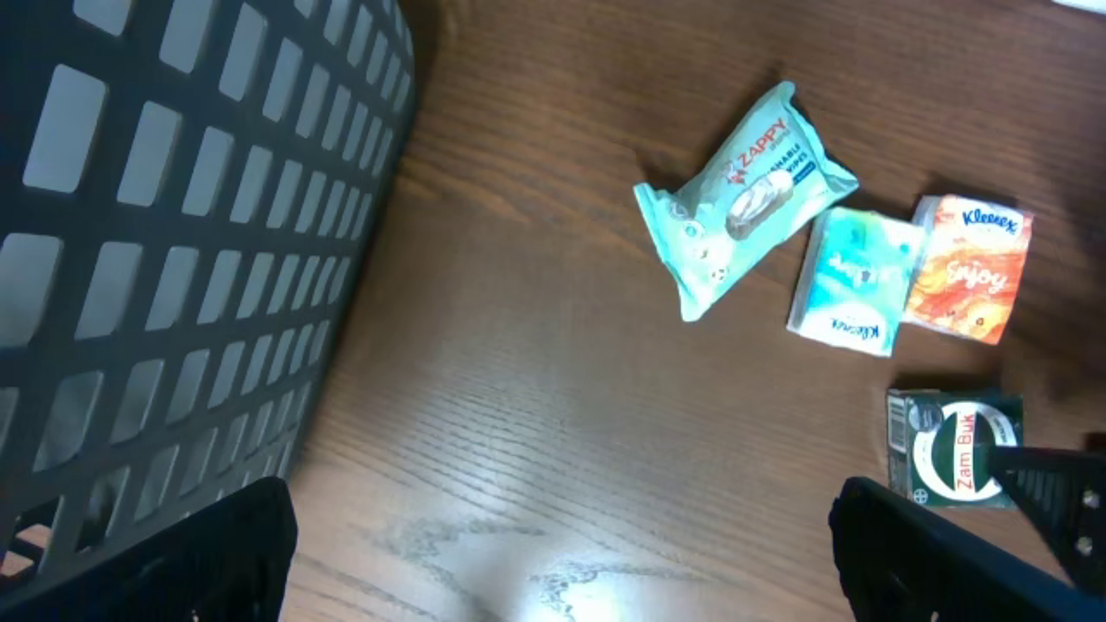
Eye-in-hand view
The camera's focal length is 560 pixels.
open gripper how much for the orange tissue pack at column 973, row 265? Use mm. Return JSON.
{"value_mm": 49}
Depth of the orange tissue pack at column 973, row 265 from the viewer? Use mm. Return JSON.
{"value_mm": 298}
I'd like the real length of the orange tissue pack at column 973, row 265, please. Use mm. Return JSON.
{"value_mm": 72}
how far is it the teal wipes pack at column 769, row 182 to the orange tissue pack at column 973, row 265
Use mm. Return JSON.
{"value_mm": 119}
